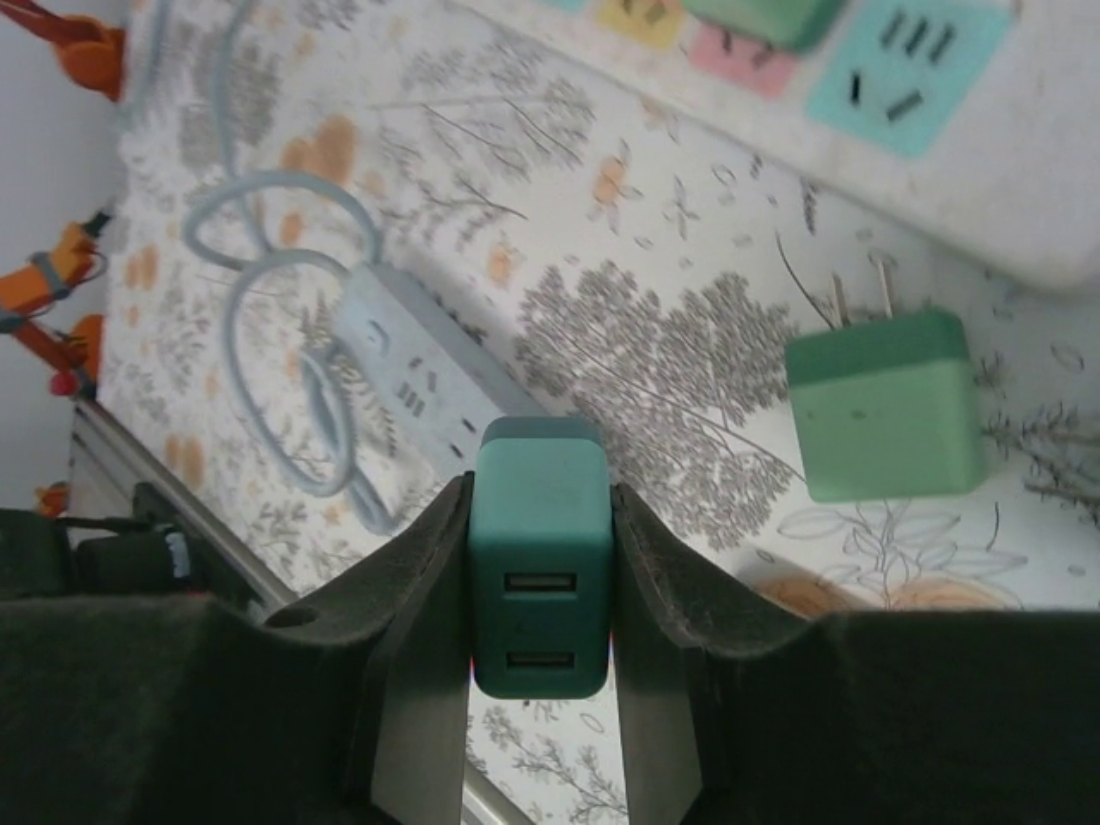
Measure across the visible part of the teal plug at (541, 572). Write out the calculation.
Physical size ≈ 5.6 cm
Edge pixels: (541, 416), (541, 698)
Apparent size = 698 - 416 = 282 px
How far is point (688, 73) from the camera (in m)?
0.197
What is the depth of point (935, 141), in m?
0.155
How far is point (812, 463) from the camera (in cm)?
17.9
